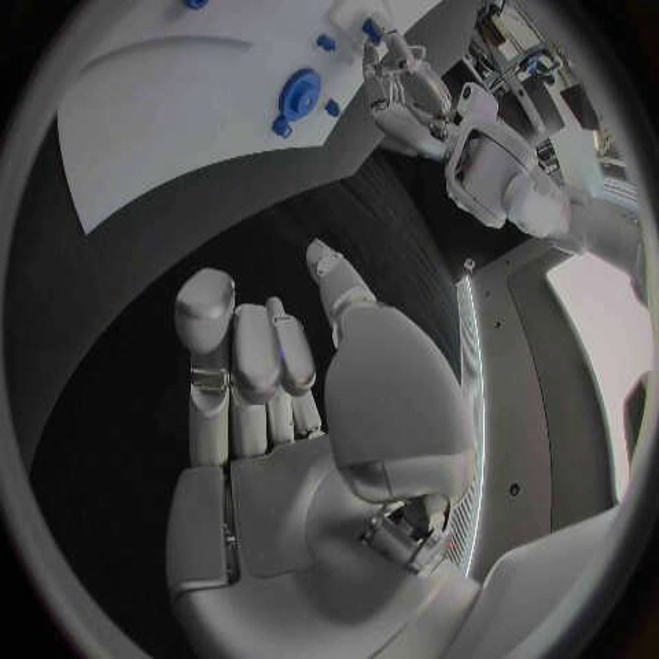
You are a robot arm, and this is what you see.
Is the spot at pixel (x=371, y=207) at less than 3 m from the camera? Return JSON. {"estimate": true}
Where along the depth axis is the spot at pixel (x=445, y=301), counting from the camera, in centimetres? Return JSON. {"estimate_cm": 195.3}
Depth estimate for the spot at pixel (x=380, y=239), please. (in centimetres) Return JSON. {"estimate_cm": 129.7}
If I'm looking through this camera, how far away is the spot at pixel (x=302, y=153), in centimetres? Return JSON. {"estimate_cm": 29.4}
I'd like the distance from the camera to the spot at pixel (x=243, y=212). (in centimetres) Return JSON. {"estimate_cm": 29.9}
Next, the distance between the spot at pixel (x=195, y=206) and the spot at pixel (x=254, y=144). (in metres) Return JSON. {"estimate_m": 0.100}
